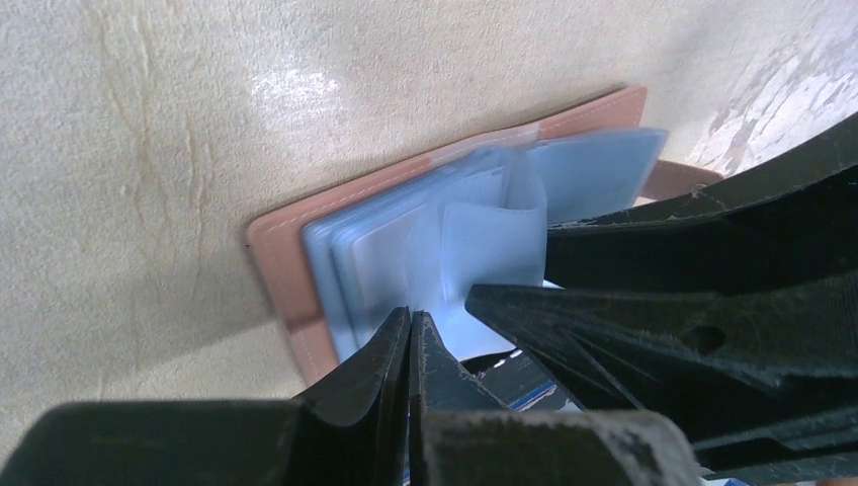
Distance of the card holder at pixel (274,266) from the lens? approximately 12.8cm
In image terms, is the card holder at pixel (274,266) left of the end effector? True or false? true
